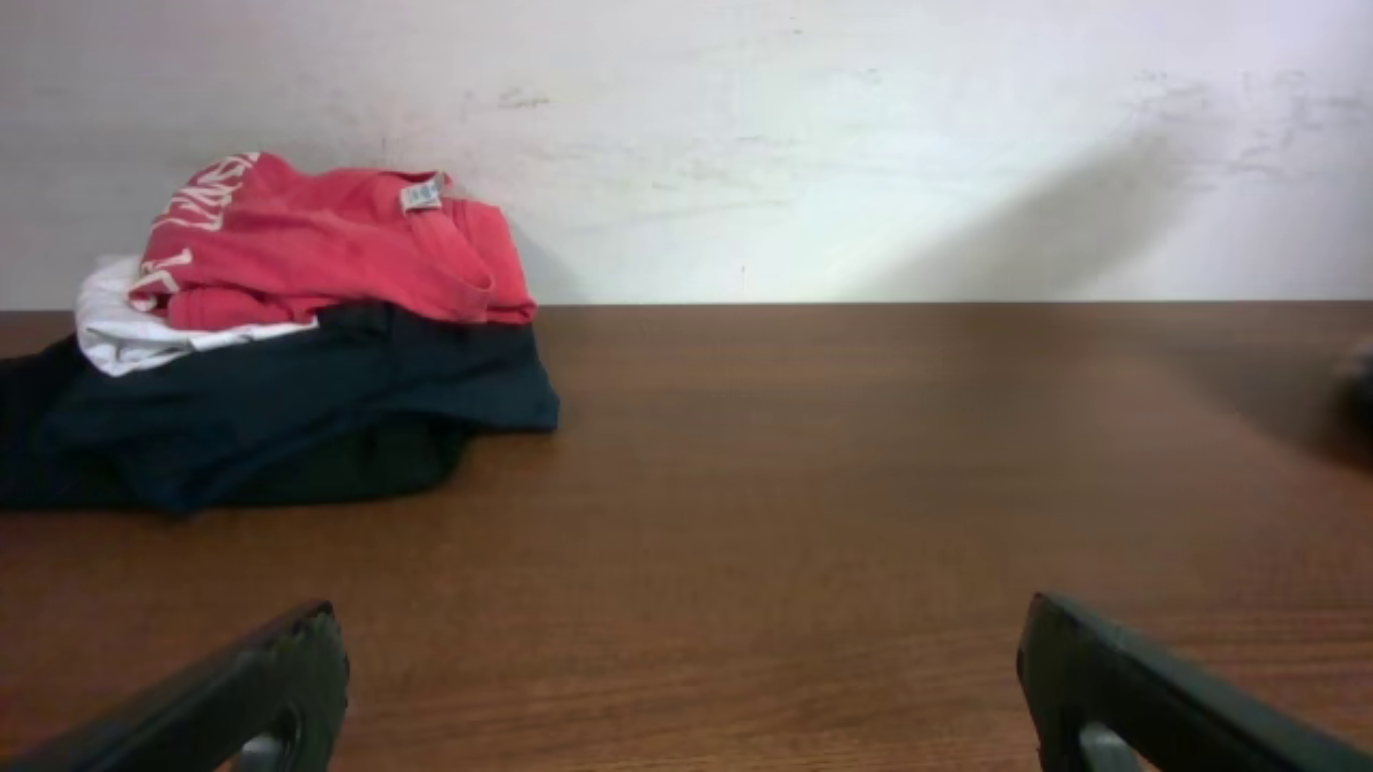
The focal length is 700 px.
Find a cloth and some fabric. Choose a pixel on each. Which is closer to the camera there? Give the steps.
Cloth: at (279, 243), depth: about 39.3 cm
Fabric: at (226, 417), depth: about 34.9 cm
Depths: 34.9 < 39.3
Closer to the camera: fabric
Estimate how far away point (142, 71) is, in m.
0.495
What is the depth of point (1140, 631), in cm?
32.3
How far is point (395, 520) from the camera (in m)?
0.365
